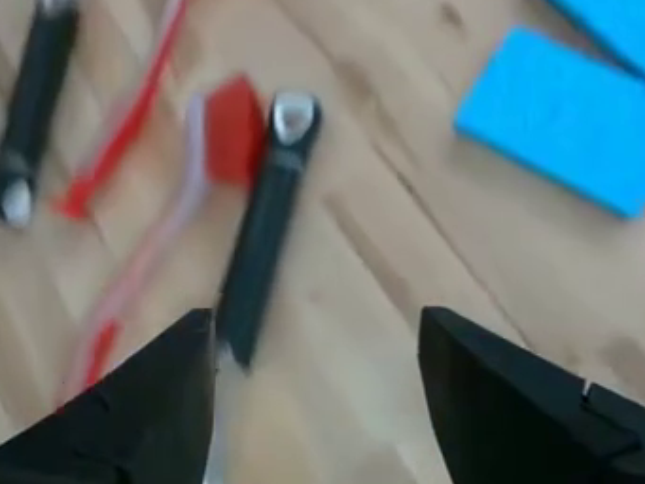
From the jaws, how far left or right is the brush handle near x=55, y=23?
left 165 mm
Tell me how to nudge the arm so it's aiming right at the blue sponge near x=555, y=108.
right 137 mm; up 8 mm
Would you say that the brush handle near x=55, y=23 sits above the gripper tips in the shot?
yes
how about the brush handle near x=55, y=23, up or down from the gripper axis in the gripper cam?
up
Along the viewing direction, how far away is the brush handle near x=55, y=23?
roughly 431 mm
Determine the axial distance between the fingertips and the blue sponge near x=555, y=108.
roughly 231 mm
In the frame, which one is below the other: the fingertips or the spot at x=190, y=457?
the spot at x=190, y=457
